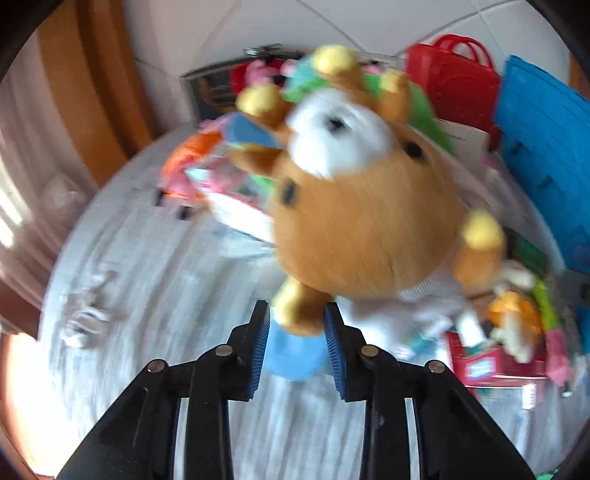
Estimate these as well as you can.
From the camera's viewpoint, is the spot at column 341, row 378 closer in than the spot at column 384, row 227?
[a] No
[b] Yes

b

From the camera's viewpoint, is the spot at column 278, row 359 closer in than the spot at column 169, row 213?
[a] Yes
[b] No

a

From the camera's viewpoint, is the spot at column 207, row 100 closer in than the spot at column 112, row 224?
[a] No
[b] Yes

a

